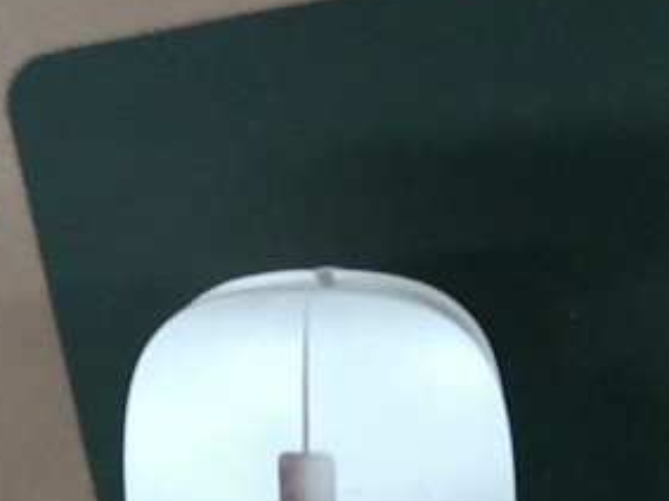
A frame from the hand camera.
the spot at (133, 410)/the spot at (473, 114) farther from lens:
spot at (473, 114)
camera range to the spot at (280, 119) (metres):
0.20
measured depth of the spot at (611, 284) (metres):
0.20
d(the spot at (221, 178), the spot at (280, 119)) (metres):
0.02
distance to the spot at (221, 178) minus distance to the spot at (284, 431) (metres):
0.08
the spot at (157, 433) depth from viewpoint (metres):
0.13
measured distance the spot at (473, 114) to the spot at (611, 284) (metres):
0.05
